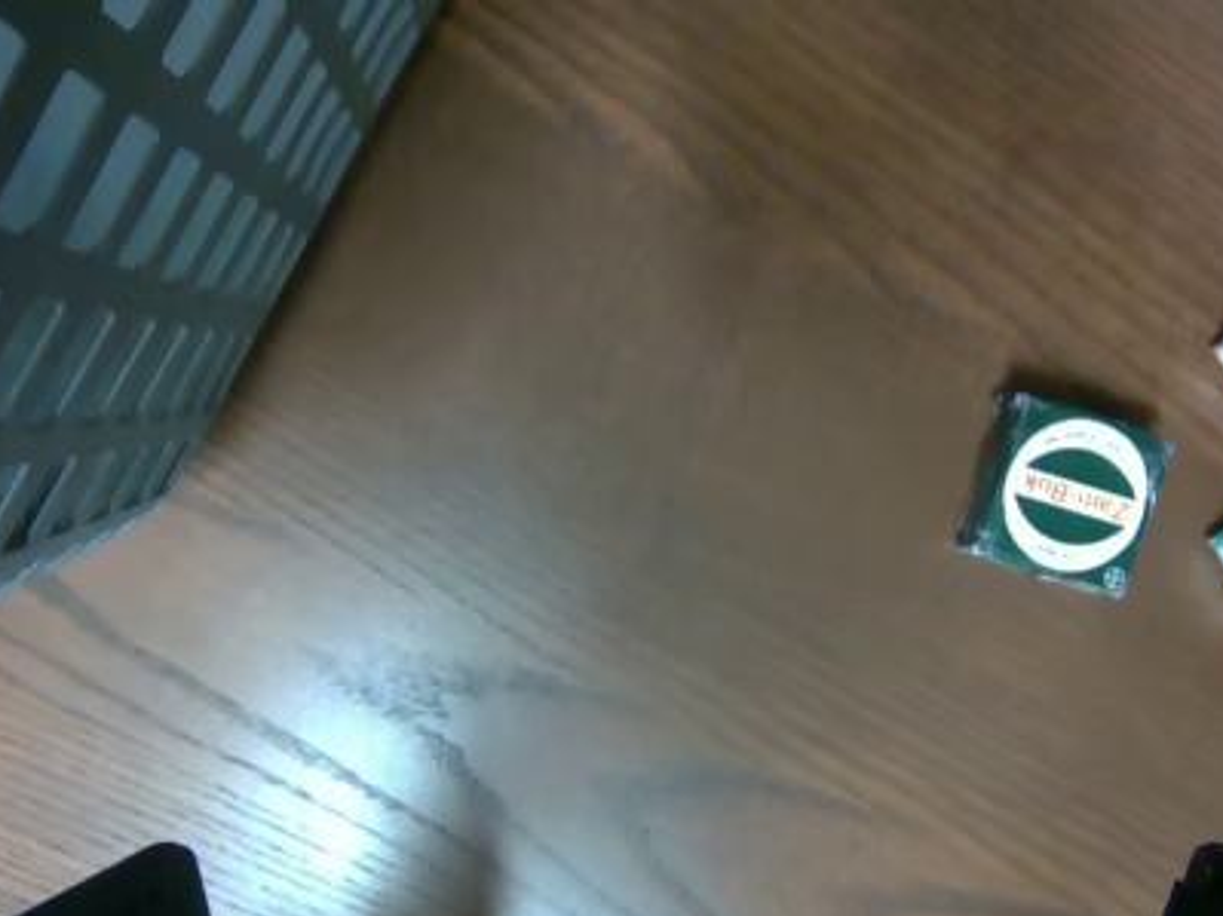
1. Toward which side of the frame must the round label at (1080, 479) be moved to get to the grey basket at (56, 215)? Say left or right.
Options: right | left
left
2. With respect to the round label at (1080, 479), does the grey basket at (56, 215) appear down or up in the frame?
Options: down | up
up
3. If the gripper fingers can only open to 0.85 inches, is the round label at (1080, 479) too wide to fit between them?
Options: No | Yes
Yes
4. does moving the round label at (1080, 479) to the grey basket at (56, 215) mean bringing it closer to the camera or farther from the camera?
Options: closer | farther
closer
